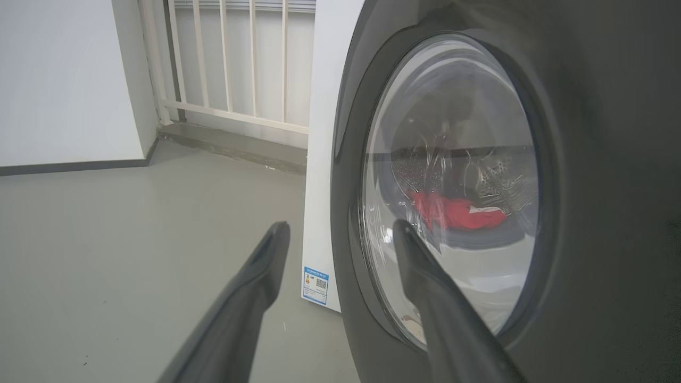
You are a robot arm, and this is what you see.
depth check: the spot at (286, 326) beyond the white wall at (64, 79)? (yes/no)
No.

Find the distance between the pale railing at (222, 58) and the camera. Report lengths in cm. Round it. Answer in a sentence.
From where the picture was taken, the pale railing at (222, 58) is about 119cm away.

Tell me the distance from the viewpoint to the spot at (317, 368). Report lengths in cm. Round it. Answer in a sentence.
The depth of the spot at (317, 368) is 55cm.

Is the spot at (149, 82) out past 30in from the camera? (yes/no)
Yes.

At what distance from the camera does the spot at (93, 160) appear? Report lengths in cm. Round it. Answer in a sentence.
In camera coordinates, the spot at (93, 160) has a depth of 126cm.

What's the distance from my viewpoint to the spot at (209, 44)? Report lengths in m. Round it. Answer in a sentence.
The spot at (209, 44) lies at roughly 1.19m from the camera.

